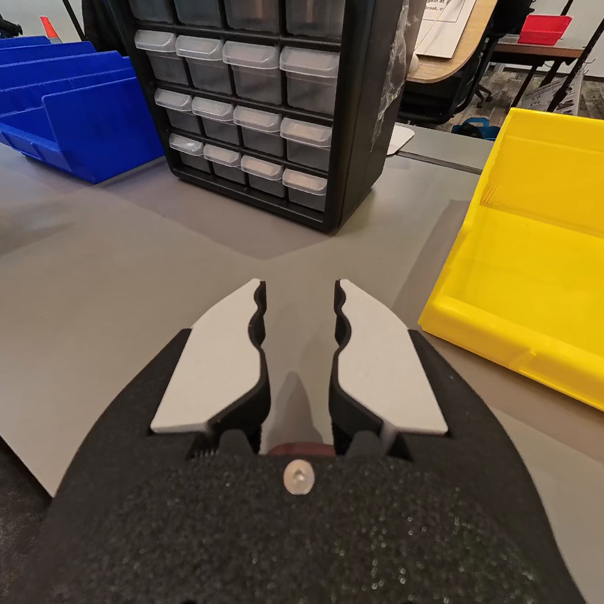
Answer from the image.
Prompt: What's the camera's distance to the spot at (423, 35)? No need to be exact.
Response: Approx. 33 centimeters.

Prompt: What's the camera's distance to the spot at (68, 418)? No need to be exact.
Response: Approx. 17 centimeters.

Prompt: What's the camera's distance to the spot at (75, 156)? No need to be exact.
Response: Approx. 33 centimeters.

Prompt: What's the camera's distance to the spot at (148, 92)? No need to be exact.
Response: Approx. 29 centimeters.

Prompt: What's the camera's distance to the spot at (66, 489)? No need to be exact.
Response: Approx. 5 centimeters.

